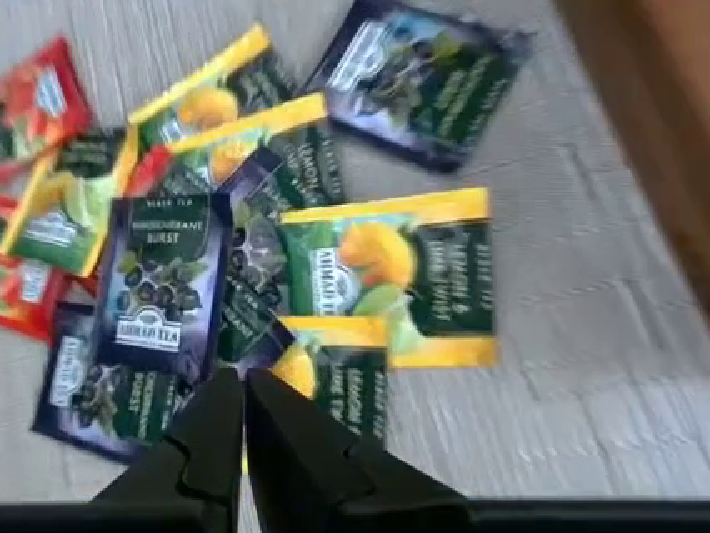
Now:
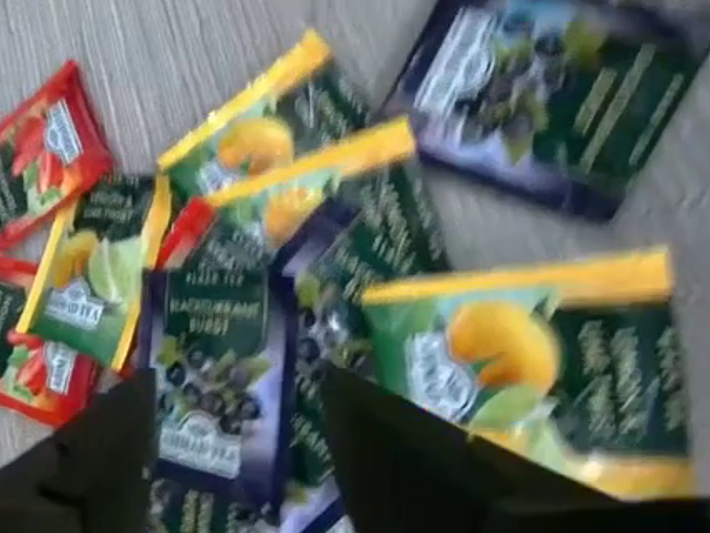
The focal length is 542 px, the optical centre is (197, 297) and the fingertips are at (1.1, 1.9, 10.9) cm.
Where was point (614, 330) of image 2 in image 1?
[450, 247]
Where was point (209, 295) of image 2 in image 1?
[164, 217]
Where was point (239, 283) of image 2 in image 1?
[188, 205]
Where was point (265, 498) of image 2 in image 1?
[198, 371]
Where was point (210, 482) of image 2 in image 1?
[156, 357]
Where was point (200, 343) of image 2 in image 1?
[154, 253]
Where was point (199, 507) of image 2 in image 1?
[144, 384]
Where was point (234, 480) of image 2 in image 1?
[174, 354]
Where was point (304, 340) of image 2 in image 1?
[236, 251]
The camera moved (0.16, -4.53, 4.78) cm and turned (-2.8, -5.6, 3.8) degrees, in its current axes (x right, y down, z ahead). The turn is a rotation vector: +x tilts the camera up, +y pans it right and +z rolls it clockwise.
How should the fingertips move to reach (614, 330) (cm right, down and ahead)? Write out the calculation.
Match in image 1: (450, 247)
Lens distortion: small
Without the rotation = (450, 247) rotated by (2.8, 5.6, -3.8) degrees = (515, 197)
Shift in y = 197 - 330 = -133 px
Pixels from centre = 197 - 297 = -100 px
Depth = (focal length × move down - pixels from centre × move ahead) / shift = (542 × (-4.53) - (-100) × 4.78) / (-133) = (-2455.26 - (-478)) / (-133) = -1977.26 / (-133) = 14.9 cm
Right of the camera = (x - centre x) × depth / focal length = (614 - 197) × 14.9 / 542 = 11.5 cm
Down from the camera = (y - centre y) × depth / focal length = (330 - 297) × 14.9 / 542 = 0.9 cm
From the fingertips = (right, down, depth) - fingertips = (11.5, 0.9, 14.9) - (1.1, 1.9, 10.9) = (10.4, -1.0, 4.0) cm
Would closing now pinch that exact spot? no
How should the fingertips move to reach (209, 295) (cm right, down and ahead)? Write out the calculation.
Match in image 1: (164, 217)
Lens distortion: small
Without the rotation = (164, 217) rotated by (2.8, 5.6, -3.8) degrees = (211, 190)
Shift in y = 190 - 295 = -105 px
Pixels from centre = 190 - 297 = -107 px
Depth = (focal length × move down - pixels from centre × move ahead) / shift = (542 × (-4.53) - (-107) × 4.78) / (-105) = (-2455.26 - (-511.46)) / (-105) = -1943.8 / (-105) = 18.5 cm
Right of the camera = (x - centre x) × depth / focal length = (209 - 197) × 18.5 / 542 = 0.4 cm
Down from the camera = (y - centre y) × depth / focal length = (295 - 297) × 18.5 / 542 = -0.1 cm
From the fingertips = (right, down, depth) - fingertips = (0.4, -0.1, 18.5) - (1.1, 1.9, 10.9) = (-0.7, -2.0, 7.6) cm
Would closing now pinch that exact spot? no
